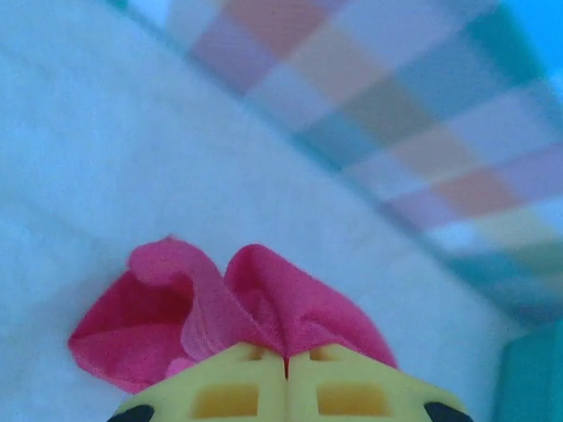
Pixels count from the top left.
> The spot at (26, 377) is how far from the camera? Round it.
0.36 meters
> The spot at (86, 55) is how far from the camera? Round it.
0.45 meters
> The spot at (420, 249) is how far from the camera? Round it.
0.67 meters
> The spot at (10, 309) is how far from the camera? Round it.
0.36 meters
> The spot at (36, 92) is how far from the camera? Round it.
0.41 meters
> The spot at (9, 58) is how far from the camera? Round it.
0.41 meters
